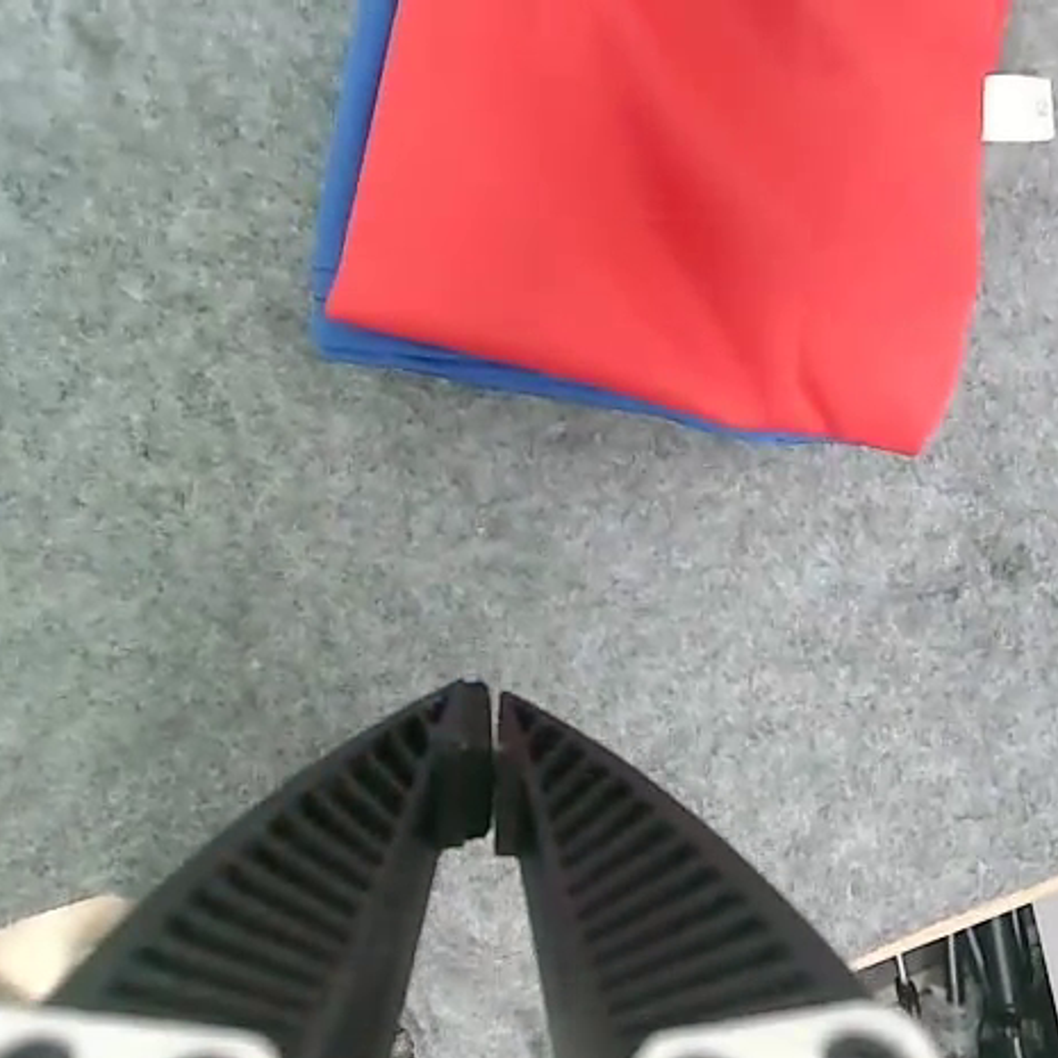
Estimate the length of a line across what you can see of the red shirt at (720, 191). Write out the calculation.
Physical size ≈ 13.3 cm
Edges: (373, 140), (976, 230)
Apparent size = √((976 - 373)² + (230 - 140)²) = 610 px
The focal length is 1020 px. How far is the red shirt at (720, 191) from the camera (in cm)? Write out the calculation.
Distance = focal length × physical size / apparent size = 1020 × 13.3 / 610 = 22.2 cm
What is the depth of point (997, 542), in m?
0.30
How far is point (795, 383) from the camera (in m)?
0.23
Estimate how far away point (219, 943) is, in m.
0.09
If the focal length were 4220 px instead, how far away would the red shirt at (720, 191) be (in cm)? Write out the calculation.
Distance = focal length × physical size / apparent size = 4220 × 13.3 / 610 = 92.0 cm
